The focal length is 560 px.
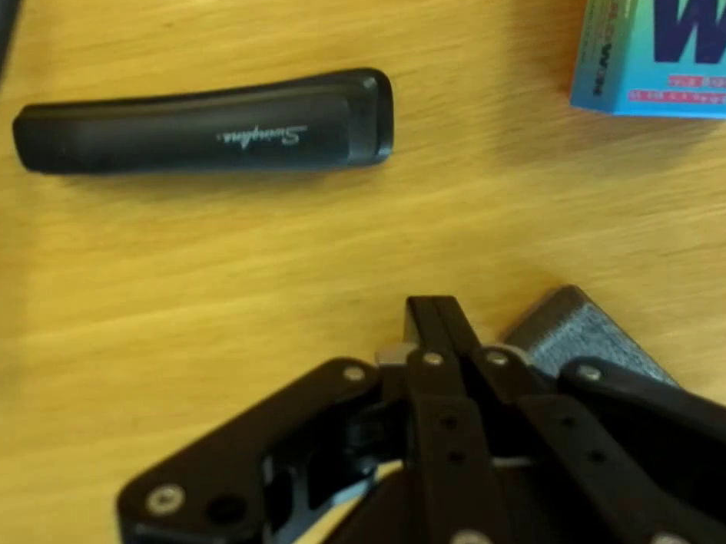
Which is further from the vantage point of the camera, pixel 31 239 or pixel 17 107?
pixel 31 239

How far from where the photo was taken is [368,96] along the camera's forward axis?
9.32 inches

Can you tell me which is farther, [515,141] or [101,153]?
[515,141]

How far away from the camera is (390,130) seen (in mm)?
259

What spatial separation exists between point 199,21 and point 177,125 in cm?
6.0

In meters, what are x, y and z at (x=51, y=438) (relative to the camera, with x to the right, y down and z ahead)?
(-0.187, 0.100, 0.327)

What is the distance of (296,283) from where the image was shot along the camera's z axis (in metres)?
0.302

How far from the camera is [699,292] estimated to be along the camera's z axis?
31.7 centimetres

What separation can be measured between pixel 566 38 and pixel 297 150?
14.0 cm

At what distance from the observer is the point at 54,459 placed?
1.091 feet

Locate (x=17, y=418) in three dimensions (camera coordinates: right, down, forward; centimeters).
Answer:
(-20.4, 8.7, 32.1)

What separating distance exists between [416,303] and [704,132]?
0.211 metres

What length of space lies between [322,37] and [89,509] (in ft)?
1.027

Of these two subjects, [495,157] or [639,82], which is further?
[495,157]

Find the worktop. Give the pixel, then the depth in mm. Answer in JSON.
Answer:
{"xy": [177, 301], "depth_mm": 301}

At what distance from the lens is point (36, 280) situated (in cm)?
29.2

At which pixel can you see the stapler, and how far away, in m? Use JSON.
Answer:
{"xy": [184, 132], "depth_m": 0.225}

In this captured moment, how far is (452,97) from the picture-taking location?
27.2cm

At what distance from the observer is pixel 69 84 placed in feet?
0.844
